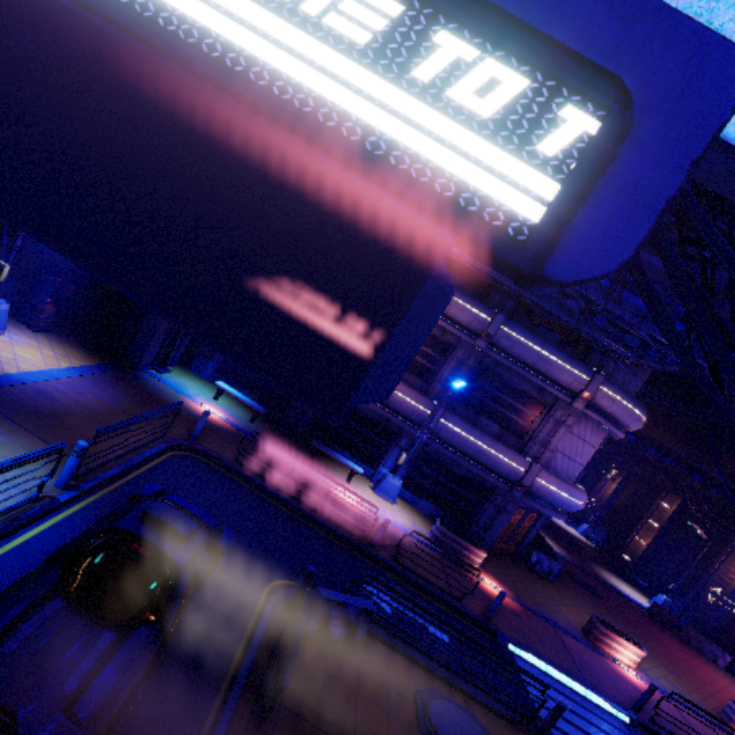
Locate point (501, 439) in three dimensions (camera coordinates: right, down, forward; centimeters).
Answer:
(596, 334, 2409)

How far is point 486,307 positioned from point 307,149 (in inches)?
857

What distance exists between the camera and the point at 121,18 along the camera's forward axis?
1.78 m

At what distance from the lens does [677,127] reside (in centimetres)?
176

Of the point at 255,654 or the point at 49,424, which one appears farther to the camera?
the point at 49,424

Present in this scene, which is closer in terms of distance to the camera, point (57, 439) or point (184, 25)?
point (184, 25)

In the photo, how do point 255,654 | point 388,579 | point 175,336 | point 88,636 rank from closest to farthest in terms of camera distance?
point 88,636, point 255,654, point 388,579, point 175,336

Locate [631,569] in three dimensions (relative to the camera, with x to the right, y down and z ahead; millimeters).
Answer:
(20199, 15754, 41421)

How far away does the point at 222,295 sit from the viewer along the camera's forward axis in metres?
1.80

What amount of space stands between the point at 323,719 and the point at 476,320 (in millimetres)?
17152

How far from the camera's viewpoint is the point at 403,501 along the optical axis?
24231mm

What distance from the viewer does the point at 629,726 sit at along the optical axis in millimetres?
16134

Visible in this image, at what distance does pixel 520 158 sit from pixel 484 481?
23.6 meters

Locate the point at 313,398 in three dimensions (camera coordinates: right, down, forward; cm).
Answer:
(-19, 11, 181)

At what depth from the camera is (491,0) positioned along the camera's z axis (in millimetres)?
1743

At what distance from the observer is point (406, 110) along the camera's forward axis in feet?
5.94

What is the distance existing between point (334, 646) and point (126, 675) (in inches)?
221

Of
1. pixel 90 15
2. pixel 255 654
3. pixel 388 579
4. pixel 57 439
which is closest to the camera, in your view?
pixel 90 15

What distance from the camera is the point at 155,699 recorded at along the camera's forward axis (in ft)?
23.3

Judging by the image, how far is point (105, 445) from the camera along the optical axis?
41.4 ft

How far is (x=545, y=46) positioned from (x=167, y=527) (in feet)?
26.5

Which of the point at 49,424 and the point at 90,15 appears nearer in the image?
the point at 90,15

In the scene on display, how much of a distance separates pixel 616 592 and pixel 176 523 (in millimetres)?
33583
